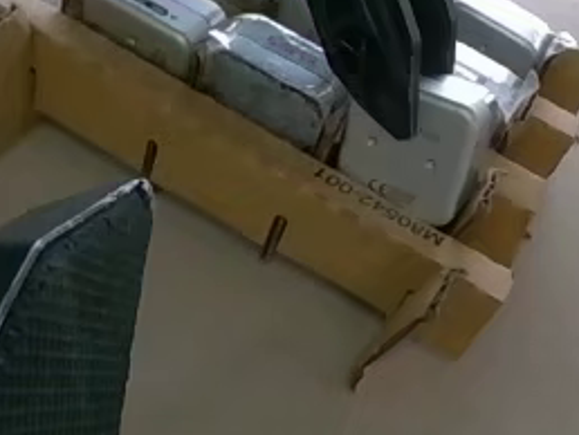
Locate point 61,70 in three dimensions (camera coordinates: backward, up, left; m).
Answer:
(-0.284, 0.047, 0.071)

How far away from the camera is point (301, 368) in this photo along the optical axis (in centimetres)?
26.5

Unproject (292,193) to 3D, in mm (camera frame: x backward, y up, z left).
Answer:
(-275, 7, -2)

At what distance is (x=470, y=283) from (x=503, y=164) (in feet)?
0.17

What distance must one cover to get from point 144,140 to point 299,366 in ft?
0.29

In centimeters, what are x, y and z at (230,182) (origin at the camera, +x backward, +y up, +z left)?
(-28.1, 1.1, 1.8)

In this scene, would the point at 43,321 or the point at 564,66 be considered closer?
the point at 43,321

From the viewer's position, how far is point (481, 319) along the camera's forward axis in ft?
0.89

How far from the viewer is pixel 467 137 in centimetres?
26.4

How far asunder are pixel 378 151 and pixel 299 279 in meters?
0.05

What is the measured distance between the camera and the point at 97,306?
0.290ft

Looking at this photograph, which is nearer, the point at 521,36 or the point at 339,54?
the point at 339,54

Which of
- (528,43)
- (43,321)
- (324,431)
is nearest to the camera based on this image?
(43,321)

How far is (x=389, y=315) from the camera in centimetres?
28.1

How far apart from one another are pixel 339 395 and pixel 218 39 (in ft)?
0.38

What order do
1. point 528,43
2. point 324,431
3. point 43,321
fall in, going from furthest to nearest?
1. point 528,43
2. point 324,431
3. point 43,321

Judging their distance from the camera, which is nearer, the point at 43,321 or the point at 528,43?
the point at 43,321

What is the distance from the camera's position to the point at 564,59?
0.33 m

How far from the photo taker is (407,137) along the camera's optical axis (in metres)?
0.27

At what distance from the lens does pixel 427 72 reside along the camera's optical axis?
275 millimetres

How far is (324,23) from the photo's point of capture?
0.26 meters

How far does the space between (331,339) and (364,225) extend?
36 millimetres

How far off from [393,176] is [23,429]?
0.21 meters
